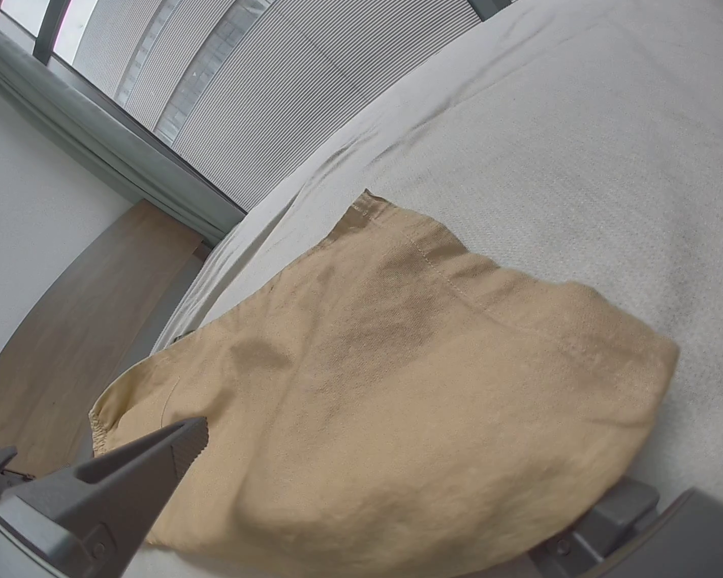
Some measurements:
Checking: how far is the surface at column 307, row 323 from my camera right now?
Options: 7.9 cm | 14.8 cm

14.8 cm

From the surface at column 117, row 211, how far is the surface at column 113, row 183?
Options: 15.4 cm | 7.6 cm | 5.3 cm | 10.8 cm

15.4 cm

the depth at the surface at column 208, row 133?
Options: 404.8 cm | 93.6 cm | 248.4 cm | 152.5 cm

93.6 cm

